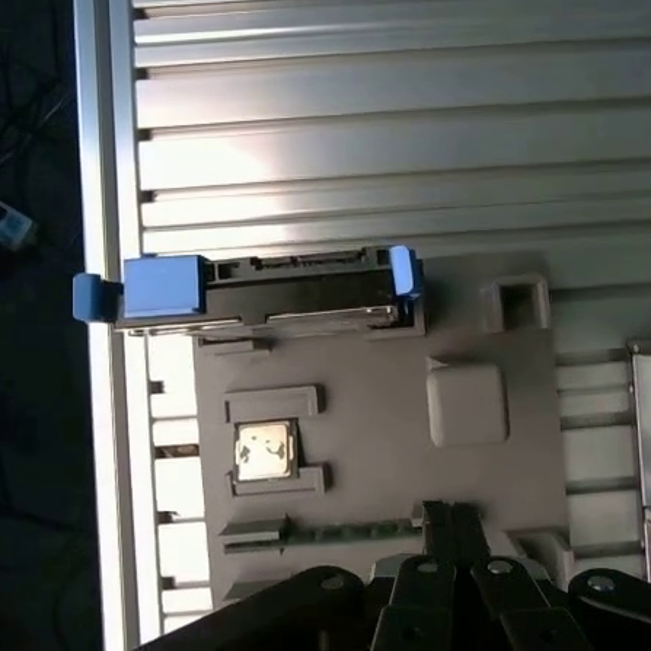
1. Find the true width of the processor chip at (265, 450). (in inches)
about 1.5 inches
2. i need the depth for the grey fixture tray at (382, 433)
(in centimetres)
about 34.7 centimetres
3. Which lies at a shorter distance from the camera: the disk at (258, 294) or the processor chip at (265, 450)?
the disk
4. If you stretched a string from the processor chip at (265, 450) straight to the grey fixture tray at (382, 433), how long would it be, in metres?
about 0.069 metres
